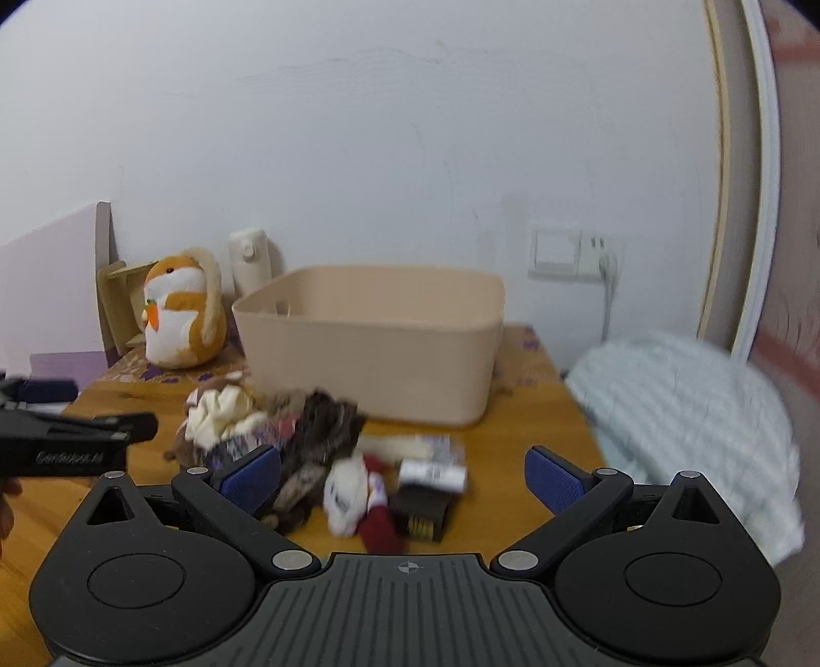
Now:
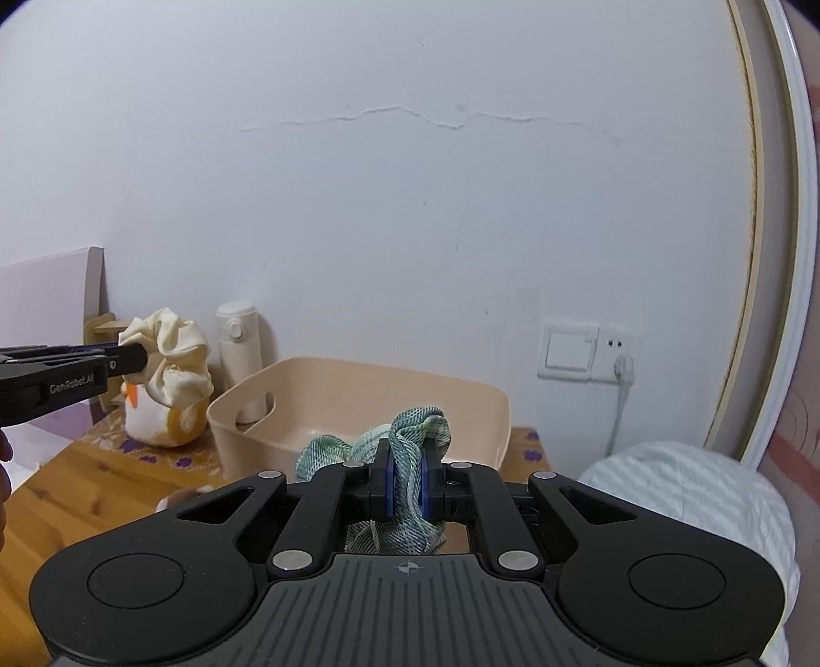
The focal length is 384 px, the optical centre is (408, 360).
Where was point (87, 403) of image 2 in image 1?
[103, 350]
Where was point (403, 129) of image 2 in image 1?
[389, 63]
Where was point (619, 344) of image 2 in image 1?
[601, 243]
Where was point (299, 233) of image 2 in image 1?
[300, 161]
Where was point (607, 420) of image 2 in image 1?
[598, 317]
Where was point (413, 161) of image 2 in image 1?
[400, 90]
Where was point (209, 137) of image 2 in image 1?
[210, 87]
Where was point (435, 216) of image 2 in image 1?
[423, 135]
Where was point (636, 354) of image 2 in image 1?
[619, 254]
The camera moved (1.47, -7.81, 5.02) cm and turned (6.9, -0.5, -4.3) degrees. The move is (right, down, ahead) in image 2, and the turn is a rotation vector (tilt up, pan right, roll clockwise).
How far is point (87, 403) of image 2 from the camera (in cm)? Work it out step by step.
Match in image 1: (103, 350)
Lens distortion: too large to triangulate
Depth ≈ 54.2 cm
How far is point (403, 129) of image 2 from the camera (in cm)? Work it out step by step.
Match in image 1: (389, 63)
Lens distortion: too large to triangulate
Depth ≈ 45.9 cm
